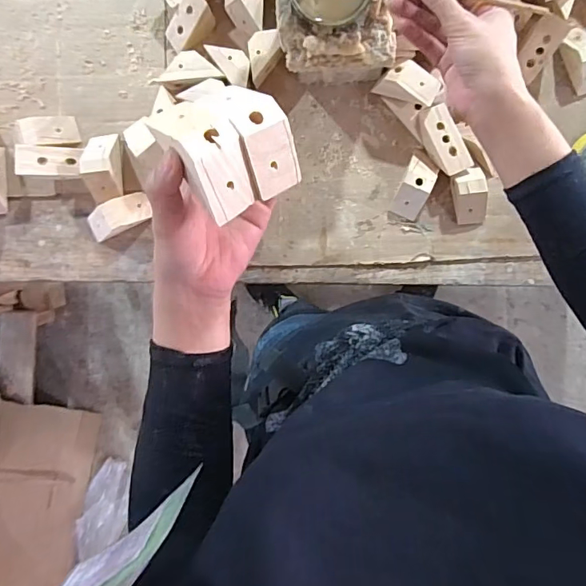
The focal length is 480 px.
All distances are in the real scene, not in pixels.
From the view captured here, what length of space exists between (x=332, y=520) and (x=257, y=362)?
242 millimetres

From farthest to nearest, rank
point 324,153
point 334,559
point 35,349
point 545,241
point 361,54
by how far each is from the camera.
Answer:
1. point 35,349
2. point 324,153
3. point 361,54
4. point 545,241
5. point 334,559

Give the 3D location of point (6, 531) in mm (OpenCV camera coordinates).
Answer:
(-719, 582, 1395)

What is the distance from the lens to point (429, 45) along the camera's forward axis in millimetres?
388

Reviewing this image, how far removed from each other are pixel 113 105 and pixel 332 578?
0.583 meters

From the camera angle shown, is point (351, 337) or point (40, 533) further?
point (40, 533)

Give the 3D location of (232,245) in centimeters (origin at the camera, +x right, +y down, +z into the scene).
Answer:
(-4.5, -4.0, 36.9)

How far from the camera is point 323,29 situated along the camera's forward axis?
0.434 meters

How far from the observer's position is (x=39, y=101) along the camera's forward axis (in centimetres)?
60.2

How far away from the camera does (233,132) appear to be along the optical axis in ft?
0.936

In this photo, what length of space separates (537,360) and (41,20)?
1.438 meters

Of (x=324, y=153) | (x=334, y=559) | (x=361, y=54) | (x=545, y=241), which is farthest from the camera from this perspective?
(x=324, y=153)

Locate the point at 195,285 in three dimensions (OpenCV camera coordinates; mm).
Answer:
(-70, -9, 362)

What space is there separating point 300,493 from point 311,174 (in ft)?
1.381

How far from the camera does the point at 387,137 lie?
580mm

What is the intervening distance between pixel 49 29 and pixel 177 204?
45.5cm

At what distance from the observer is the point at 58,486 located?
1.500 m

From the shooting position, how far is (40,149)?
0.575m

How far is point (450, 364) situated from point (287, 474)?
0.183m

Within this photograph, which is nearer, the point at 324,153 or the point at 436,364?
the point at 436,364

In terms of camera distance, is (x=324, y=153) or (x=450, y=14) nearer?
(x=450, y=14)

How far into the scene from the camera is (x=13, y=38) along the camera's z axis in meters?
0.591

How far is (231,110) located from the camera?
294mm
